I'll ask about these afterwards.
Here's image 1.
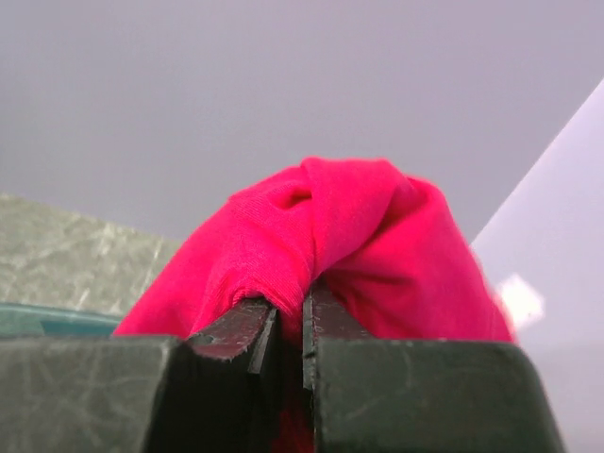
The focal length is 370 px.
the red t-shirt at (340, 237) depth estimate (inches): 4.6
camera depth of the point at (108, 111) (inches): 24.9
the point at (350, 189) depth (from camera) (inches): 4.9
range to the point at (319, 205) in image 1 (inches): 4.6
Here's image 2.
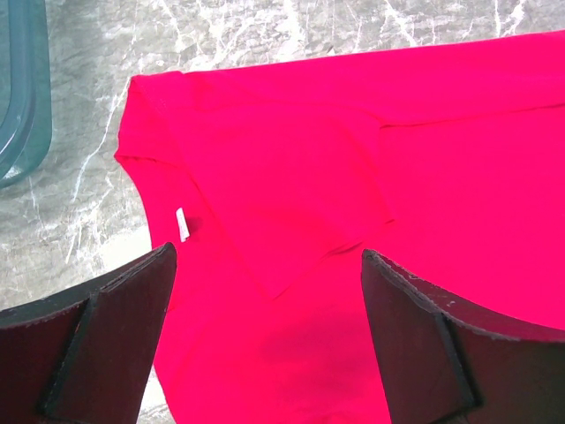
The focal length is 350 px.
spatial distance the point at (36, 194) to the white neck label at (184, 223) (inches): 5.5
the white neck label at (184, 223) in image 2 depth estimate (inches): 12.2
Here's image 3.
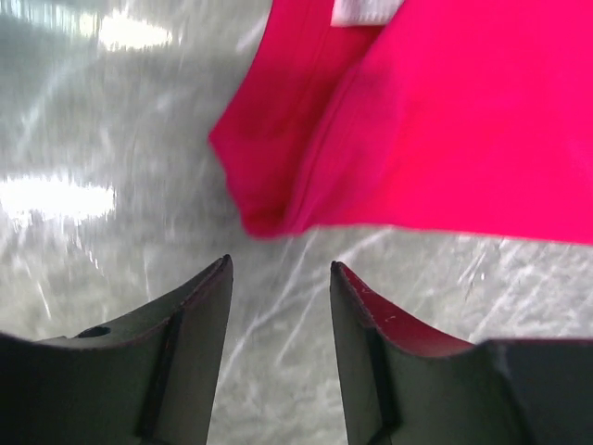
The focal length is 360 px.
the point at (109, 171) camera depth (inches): 6.4
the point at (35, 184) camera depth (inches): 6.1
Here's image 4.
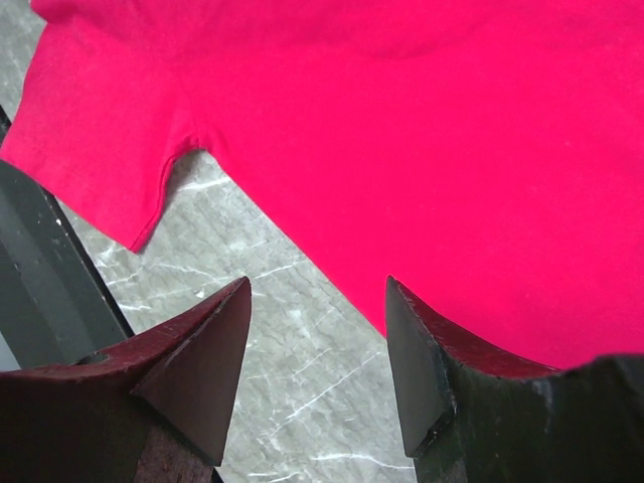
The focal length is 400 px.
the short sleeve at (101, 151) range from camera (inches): 12.7
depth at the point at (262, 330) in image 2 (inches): 12.1
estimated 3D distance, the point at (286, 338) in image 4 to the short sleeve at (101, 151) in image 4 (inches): 8.5
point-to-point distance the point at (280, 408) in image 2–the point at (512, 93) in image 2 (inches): 15.7
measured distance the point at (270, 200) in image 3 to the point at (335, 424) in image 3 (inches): 7.9
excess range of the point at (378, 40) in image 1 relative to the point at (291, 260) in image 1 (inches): 15.3
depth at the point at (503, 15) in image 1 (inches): 17.9
